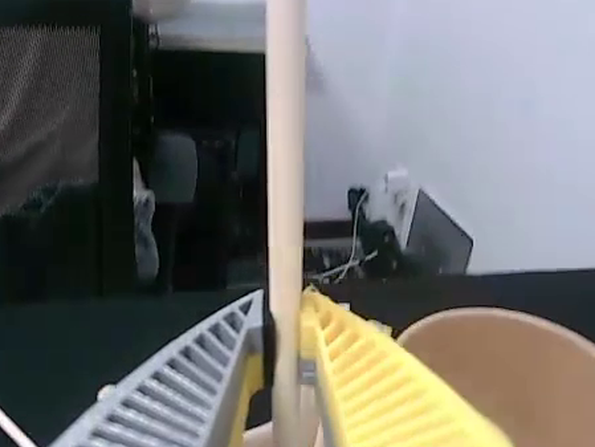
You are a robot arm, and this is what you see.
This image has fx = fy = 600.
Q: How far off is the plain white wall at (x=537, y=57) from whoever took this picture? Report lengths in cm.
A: 95.0 cm
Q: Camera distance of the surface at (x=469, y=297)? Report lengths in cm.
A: 51.1 cm
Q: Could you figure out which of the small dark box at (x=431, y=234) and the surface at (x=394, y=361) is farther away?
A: the small dark box at (x=431, y=234)
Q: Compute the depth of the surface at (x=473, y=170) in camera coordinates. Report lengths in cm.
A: 116.2 cm
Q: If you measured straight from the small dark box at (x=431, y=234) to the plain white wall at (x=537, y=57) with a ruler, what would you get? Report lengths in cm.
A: 50.2 cm
